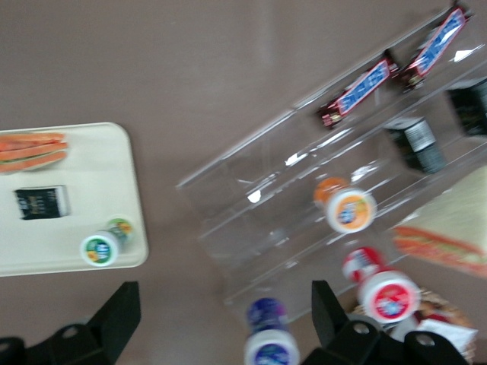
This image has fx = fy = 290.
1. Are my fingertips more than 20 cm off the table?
yes
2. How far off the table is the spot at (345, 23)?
0 cm
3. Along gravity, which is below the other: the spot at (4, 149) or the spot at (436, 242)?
the spot at (4, 149)
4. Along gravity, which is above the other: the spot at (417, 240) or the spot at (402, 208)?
the spot at (417, 240)
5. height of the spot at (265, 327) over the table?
21 cm
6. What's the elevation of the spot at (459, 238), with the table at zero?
23 cm
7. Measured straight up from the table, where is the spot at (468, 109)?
12 cm
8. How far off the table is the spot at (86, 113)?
0 cm
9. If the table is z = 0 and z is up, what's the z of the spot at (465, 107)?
11 cm
